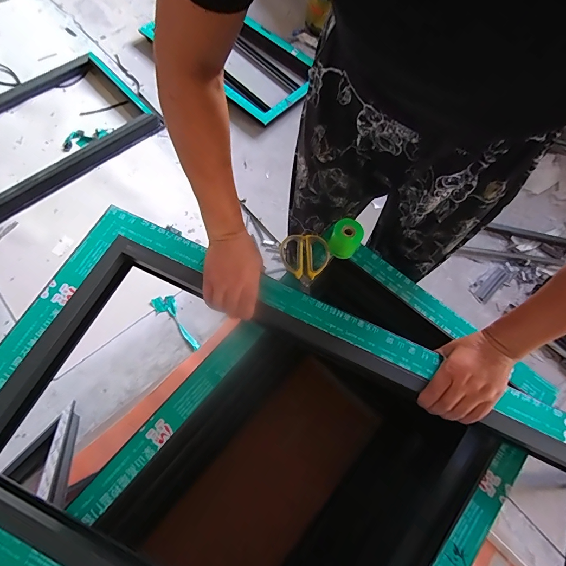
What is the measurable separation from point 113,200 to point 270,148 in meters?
0.732

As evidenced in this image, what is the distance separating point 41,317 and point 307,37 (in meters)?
1.999

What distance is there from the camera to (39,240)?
136.2 cm

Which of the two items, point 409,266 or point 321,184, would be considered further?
point 409,266

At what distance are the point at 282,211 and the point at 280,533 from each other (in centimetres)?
113.1

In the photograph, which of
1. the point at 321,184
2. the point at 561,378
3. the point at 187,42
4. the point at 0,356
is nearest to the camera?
the point at 187,42

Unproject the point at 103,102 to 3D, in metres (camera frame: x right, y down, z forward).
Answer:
(-0.876, -0.879, 1.662)

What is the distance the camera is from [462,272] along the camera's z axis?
1.392m

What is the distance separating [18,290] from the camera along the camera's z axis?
1.296 m

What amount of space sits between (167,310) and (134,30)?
1701mm

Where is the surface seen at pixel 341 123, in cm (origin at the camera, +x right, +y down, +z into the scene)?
(8.9, -24.0, 51.9)

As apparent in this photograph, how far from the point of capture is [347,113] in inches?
19.63

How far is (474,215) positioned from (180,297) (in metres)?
1.024

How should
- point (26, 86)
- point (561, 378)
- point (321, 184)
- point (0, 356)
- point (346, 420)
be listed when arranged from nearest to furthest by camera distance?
point (0, 356)
point (321, 184)
point (346, 420)
point (561, 378)
point (26, 86)

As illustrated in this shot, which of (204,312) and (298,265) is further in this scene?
(204,312)

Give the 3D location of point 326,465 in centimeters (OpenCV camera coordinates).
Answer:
(12.9, 54.7, 101.4)

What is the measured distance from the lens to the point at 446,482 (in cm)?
56.5

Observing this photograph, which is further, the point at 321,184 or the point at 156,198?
the point at 156,198

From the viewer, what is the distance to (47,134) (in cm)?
158.5

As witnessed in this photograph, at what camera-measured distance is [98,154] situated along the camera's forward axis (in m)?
1.510

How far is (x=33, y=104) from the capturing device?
164.1 cm

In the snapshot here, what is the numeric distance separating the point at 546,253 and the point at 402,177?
124.5cm

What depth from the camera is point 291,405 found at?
1080mm
